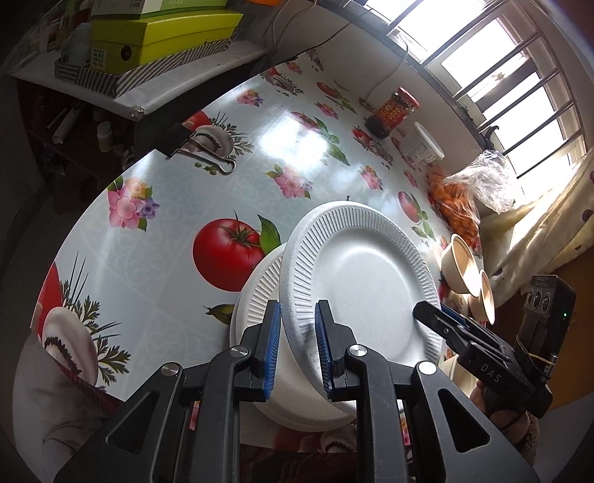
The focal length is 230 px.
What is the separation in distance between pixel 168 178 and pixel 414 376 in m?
0.237

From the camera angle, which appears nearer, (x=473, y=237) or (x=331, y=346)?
(x=331, y=346)

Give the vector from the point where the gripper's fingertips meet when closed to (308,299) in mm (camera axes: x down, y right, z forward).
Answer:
(-5, 8, 4)

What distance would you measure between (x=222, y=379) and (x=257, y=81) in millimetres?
435

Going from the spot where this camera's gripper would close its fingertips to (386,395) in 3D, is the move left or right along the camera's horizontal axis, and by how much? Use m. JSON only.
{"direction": "right", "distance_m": 0.028}

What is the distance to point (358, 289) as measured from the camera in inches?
6.53

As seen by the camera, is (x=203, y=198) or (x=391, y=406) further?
(x=203, y=198)

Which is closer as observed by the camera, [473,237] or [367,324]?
[367,324]

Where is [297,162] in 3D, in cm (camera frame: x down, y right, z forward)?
(-11.4, 0.2, 28.6)

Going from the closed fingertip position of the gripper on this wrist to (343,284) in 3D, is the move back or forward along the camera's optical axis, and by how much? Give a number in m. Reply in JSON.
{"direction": "forward", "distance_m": 0.030}

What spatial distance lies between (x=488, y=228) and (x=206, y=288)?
1015 mm

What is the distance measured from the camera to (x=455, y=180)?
454 mm

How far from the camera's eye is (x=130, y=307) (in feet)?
0.432

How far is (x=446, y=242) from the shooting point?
44.7 centimetres

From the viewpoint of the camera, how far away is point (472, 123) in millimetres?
488

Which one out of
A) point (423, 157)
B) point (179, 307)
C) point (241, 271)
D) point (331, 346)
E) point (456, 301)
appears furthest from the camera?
point (423, 157)

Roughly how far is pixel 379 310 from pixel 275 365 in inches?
4.44

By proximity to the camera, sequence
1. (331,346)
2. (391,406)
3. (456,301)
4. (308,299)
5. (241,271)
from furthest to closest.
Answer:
(456,301) → (241,271) → (308,299) → (331,346) → (391,406)

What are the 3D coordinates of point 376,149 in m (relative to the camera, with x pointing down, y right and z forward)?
(-0.213, 0.173, 0.435)

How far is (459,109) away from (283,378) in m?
0.799

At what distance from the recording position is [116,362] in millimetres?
106

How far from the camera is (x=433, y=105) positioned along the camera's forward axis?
48.6cm

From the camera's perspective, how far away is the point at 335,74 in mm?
513

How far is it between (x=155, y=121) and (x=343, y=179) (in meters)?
0.310

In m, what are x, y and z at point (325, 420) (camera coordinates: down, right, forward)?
(0.142, 0.025, 0.149)

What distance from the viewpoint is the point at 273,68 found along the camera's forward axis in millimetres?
370

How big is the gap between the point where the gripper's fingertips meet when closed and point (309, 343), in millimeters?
23
